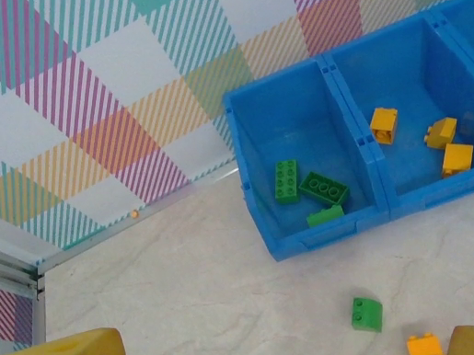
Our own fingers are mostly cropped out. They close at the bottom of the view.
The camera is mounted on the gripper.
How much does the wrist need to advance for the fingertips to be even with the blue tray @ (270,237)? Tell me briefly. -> Approx. 30.4 cm.
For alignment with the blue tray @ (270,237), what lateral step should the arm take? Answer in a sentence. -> I'd say 1.4 cm to the left.
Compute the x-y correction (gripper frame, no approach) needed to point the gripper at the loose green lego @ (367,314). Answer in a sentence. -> The gripper should go 9.6 cm to the right and 20.9 cm down.
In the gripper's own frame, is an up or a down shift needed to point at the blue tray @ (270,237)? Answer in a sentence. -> In gripper coordinates, pointing straight at the blue tray @ (270,237) requires the gripper to move down.
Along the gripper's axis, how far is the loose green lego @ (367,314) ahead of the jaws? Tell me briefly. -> About 24.3 cm.
